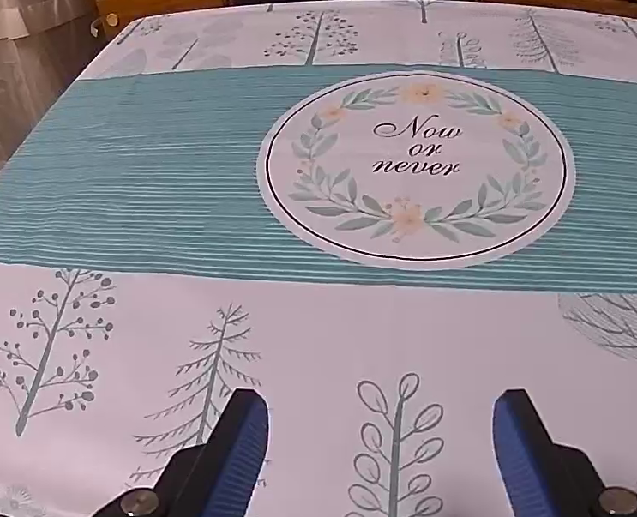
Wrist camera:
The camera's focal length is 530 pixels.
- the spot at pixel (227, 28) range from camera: 50 centimeters
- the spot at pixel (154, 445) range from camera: 22 centimeters
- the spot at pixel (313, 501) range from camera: 19 centimeters
